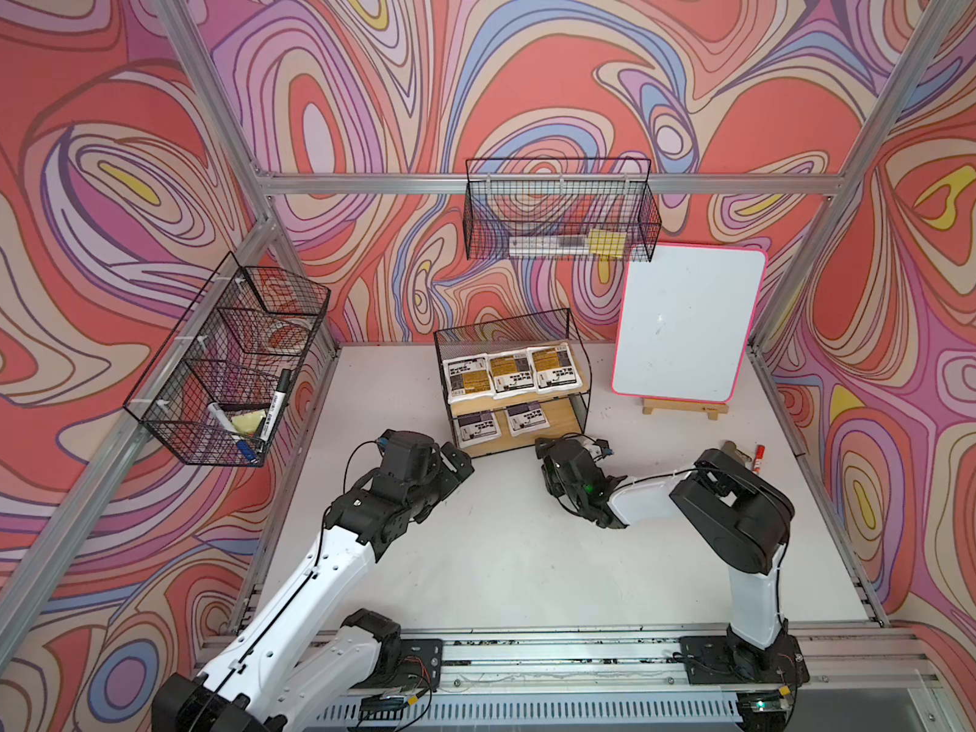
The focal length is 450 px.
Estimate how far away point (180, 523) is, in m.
0.732
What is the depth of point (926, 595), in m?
0.747
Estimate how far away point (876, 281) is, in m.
0.851
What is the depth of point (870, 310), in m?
0.868
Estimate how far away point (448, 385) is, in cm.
91.5
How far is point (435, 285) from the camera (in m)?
1.134
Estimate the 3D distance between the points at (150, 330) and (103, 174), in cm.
21.2
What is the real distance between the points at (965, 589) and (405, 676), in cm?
88.3
